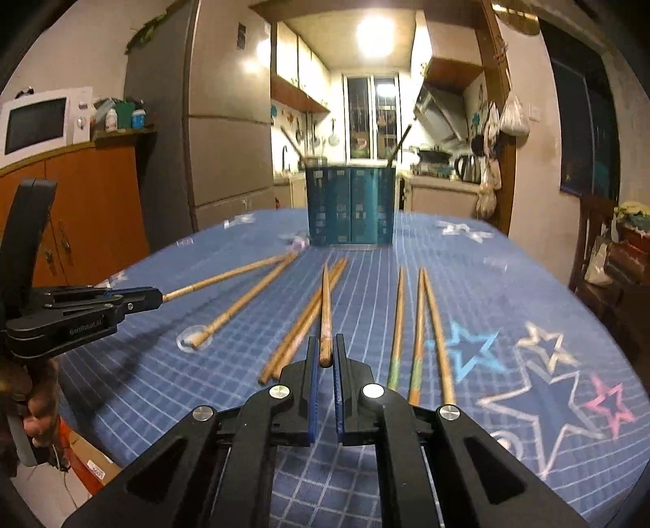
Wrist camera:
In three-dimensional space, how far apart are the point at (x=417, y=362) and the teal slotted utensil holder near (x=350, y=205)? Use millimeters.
283 mm
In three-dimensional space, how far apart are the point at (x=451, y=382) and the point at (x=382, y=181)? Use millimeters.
313 mm
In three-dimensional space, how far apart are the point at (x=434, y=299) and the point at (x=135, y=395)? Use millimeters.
288 mm
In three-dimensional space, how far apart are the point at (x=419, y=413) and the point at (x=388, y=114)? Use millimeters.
3712 mm
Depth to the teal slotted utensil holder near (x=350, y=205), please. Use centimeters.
38.6 cm
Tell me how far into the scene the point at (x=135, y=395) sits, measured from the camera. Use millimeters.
133 mm
